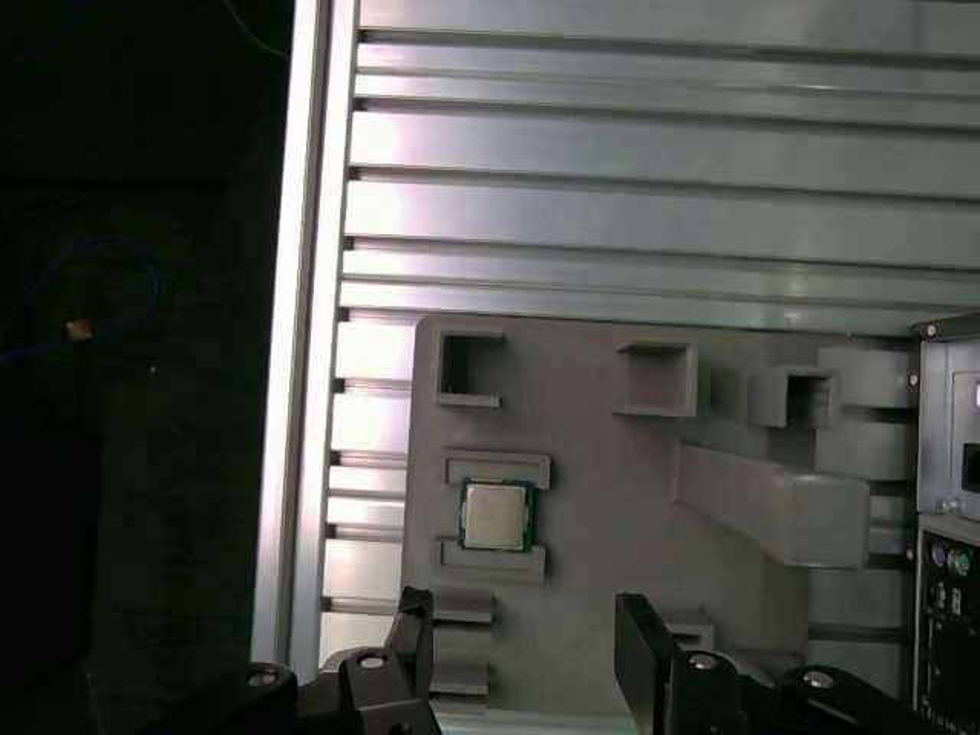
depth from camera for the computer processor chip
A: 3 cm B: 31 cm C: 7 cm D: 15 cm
B
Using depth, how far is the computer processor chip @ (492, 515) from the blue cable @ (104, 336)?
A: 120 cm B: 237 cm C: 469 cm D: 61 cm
A
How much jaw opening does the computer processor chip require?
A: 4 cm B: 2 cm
A
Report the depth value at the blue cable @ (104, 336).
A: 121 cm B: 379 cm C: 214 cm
A
